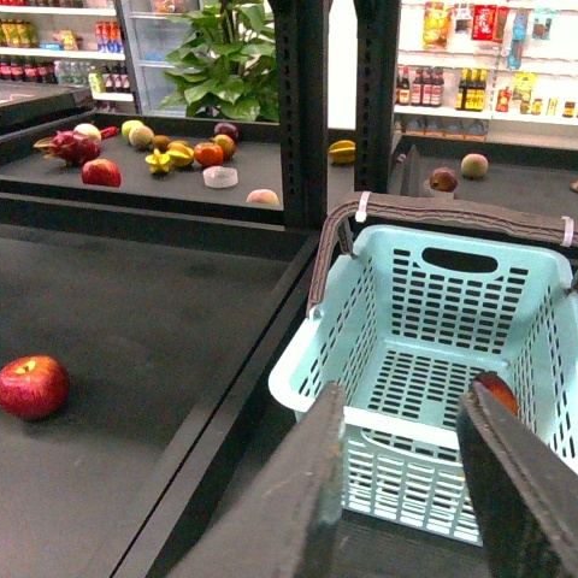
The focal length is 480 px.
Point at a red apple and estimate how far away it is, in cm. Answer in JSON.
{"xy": [33, 384], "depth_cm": 58.3}
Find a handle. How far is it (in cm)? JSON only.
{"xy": [460, 213], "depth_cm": 46.5}
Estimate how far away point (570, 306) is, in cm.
52.1
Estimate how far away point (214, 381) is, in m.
0.598
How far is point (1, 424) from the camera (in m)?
0.594
